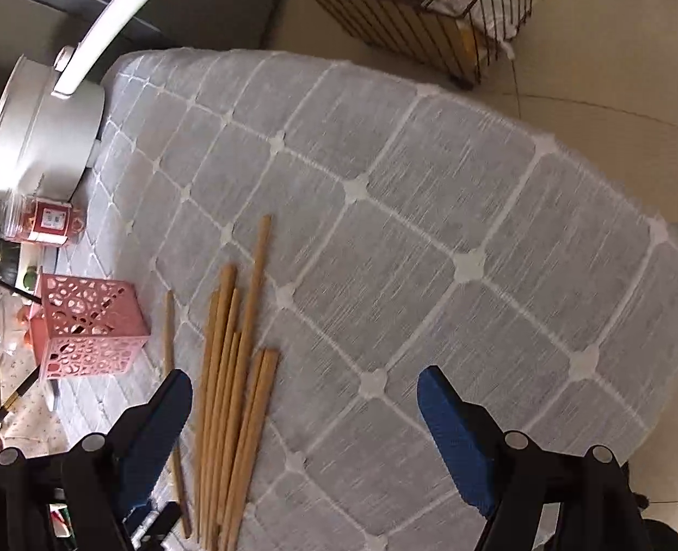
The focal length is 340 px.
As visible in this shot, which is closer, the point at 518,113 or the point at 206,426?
the point at 206,426

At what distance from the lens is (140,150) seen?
30.1 centimetres

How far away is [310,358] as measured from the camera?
0.18 metres

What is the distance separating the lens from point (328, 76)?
192 millimetres

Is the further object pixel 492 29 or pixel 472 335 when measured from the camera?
pixel 492 29

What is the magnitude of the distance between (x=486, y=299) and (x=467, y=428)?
2.92 inches

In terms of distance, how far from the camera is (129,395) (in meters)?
0.28

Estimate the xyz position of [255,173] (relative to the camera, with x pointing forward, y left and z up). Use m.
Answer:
(0.214, 0.055, 0.069)

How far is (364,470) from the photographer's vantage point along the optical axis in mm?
156

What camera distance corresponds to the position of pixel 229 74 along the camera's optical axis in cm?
24.2

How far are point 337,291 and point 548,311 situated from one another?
0.346ft

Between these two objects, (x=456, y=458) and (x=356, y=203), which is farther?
(x=356, y=203)

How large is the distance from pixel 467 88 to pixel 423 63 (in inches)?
3.14

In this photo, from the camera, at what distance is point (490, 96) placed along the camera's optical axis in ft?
1.45

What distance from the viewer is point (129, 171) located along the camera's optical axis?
1.009ft

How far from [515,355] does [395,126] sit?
12.8cm

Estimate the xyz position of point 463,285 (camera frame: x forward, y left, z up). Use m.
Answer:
(0.144, -0.056, -0.004)
